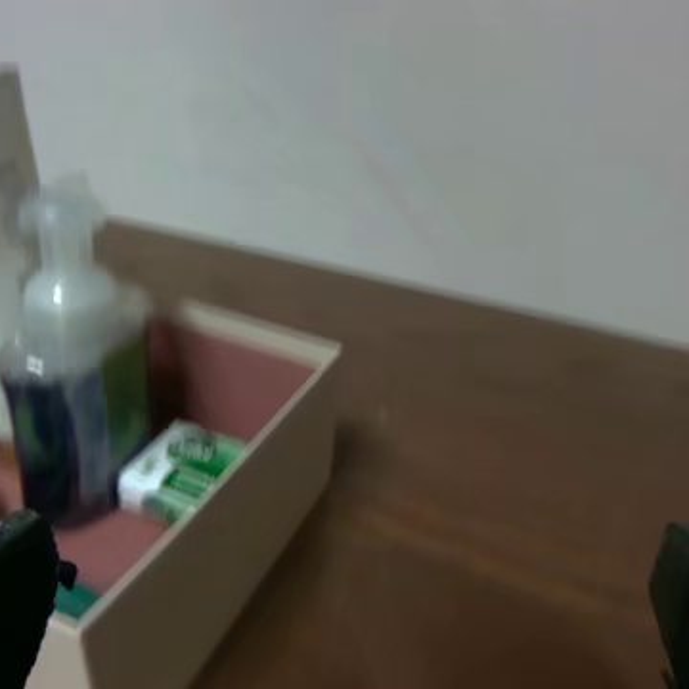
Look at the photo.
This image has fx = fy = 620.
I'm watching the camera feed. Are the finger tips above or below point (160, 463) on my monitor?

below

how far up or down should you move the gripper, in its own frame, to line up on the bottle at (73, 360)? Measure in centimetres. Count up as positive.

-5.3

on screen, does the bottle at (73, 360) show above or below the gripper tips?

above

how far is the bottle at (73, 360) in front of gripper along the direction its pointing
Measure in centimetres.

17.9

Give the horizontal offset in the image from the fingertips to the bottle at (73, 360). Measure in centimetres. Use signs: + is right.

-12.5

